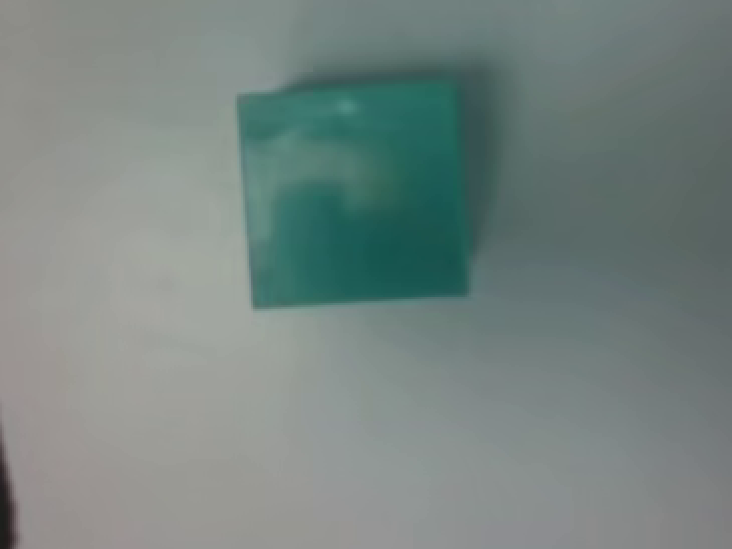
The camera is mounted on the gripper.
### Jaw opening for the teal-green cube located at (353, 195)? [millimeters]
Close to 41 millimeters.

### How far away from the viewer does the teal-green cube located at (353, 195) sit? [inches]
Estimated at 8.8 inches.

